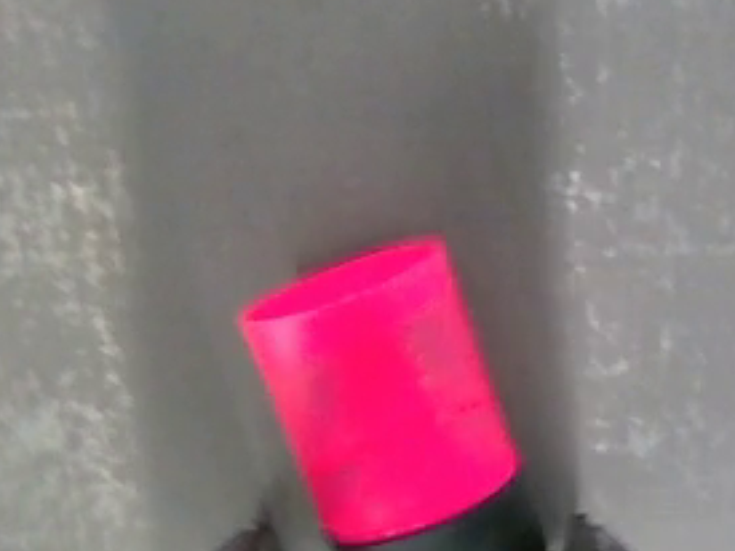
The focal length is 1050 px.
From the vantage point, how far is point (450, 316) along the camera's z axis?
0.131 meters

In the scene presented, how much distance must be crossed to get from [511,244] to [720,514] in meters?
0.054

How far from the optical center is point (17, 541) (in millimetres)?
147

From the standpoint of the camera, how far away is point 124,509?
0.480 feet

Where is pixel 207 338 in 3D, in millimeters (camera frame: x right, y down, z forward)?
(-21, 8, 139)

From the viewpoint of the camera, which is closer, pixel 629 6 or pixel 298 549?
pixel 629 6

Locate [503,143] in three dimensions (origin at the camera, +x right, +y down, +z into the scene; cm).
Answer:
(1.7, -1.6, 13.4)

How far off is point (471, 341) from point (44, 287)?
5.5 centimetres

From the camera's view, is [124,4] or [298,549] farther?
[298,549]

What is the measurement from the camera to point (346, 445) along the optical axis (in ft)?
0.423

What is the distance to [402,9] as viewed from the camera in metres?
0.128

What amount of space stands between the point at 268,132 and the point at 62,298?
0.034 meters

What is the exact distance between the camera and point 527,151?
134 millimetres

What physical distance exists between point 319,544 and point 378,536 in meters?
0.021

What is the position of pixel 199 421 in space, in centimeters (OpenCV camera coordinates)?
(-2.3, 2.0, 14.3)

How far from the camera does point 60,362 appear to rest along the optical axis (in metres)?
0.140

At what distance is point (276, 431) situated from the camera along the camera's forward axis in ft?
0.472

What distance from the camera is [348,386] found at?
0.415ft

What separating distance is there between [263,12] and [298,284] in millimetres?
33

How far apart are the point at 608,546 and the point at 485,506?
0.017 meters

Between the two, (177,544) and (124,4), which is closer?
(124,4)
